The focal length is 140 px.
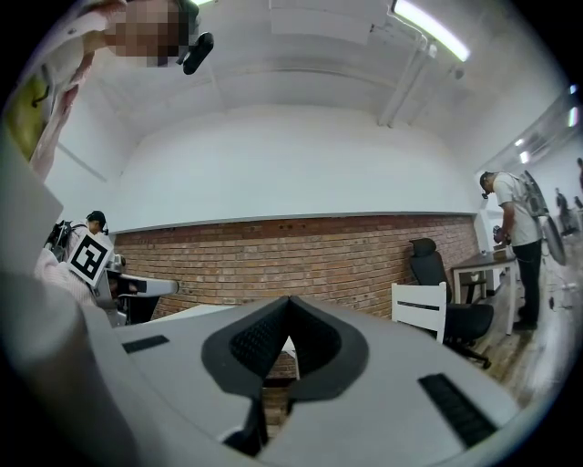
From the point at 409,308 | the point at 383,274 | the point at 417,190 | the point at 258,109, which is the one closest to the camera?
the point at 409,308

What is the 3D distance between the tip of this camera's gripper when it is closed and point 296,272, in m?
0.966

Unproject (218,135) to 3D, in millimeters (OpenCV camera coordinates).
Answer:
(-841, -1078, 1257)

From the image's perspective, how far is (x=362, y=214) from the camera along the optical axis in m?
1.084

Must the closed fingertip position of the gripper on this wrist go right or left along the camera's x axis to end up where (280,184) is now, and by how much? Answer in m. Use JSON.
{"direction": "left", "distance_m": 0.095}

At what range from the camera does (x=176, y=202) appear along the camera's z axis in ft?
3.378

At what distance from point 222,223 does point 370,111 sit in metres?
2.522

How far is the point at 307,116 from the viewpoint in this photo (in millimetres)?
1375

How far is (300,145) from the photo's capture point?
1.223 meters

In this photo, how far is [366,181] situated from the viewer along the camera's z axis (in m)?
1.130

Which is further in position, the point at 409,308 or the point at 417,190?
the point at 417,190

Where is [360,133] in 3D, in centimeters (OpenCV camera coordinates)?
(80.2, -115.0, 133.0)

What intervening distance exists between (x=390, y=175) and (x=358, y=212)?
627 millimetres

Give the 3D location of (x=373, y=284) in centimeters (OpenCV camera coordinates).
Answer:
(67.4, 44.8, 101.1)

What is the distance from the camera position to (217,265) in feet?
3.362

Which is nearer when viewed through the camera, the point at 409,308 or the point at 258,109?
the point at 409,308

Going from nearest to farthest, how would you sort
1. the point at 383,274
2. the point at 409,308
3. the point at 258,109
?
the point at 409,308 → the point at 383,274 → the point at 258,109

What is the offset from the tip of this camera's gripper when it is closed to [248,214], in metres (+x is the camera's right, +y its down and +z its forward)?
(-0.331, -0.174, 0.908)

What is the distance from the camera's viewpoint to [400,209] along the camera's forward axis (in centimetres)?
106.8

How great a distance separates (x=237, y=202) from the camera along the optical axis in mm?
1040

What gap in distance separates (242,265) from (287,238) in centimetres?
42.0

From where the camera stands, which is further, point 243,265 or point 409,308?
point 243,265

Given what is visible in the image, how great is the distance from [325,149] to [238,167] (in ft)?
2.811

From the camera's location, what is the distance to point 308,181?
1.105 meters

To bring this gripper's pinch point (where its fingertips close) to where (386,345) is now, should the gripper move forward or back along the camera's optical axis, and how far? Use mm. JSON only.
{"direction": "back", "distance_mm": 65}

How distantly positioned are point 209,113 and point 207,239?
5.923 ft

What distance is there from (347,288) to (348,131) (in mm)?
1653
